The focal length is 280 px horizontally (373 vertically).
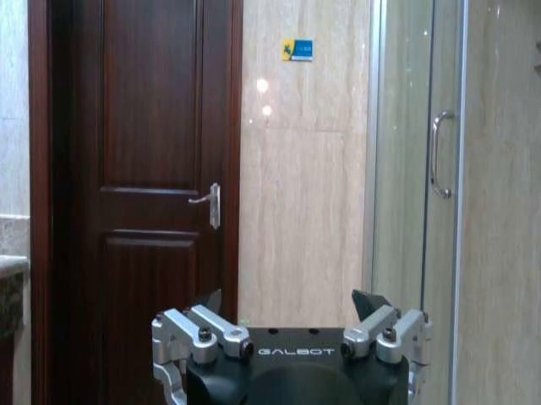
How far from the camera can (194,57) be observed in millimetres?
1175

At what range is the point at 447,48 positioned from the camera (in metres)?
0.70

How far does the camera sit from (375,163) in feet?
3.49

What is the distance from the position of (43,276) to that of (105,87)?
62.4 centimetres

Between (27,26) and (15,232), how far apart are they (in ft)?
1.99

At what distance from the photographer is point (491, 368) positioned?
1.14 metres

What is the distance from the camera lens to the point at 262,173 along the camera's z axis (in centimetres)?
110.3

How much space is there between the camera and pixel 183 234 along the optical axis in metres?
1.20

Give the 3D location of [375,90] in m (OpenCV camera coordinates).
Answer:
(0.397, -0.337, 1.069)

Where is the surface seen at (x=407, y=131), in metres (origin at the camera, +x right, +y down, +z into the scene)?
(0.423, -0.177, 0.867)

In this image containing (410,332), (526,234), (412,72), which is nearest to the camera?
(410,332)

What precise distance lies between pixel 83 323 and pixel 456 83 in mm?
1511

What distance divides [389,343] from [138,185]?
4.073 feet

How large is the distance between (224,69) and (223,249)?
0.57m

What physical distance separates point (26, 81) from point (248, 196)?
933mm

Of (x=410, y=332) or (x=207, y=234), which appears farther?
(x=207, y=234)

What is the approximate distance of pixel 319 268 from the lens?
1.11m

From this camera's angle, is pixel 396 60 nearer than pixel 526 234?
Yes

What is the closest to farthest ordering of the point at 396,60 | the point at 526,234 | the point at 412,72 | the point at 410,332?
the point at 410,332, the point at 412,72, the point at 396,60, the point at 526,234

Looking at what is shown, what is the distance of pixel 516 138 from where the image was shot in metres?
1.13

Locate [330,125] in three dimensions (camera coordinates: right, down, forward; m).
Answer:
(0.230, -0.243, 1.104)

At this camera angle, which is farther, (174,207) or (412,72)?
(174,207)

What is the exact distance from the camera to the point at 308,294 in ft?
3.63
